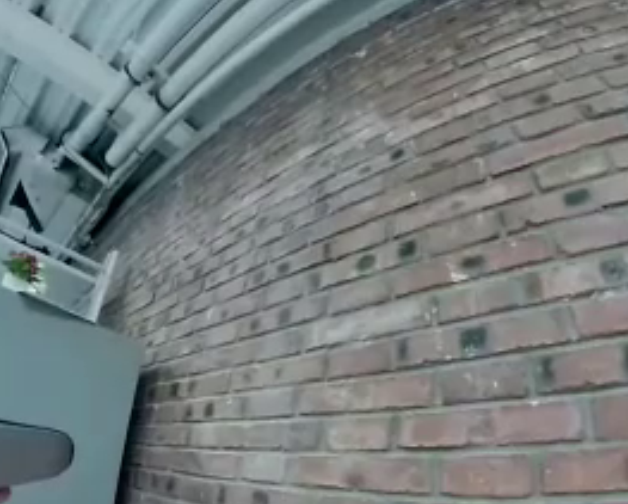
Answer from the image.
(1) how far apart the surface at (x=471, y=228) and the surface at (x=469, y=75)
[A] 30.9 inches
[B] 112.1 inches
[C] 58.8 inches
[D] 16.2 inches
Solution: D
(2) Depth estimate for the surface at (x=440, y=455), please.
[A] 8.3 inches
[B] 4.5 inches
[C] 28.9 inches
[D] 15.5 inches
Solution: D
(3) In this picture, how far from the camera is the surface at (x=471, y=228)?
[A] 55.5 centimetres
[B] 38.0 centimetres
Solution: A
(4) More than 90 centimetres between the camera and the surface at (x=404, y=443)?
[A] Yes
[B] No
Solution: B
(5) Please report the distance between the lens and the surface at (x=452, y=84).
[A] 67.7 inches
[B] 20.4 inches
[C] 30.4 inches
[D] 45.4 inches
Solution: C
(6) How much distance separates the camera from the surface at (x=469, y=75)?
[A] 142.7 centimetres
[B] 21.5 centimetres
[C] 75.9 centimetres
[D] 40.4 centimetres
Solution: C
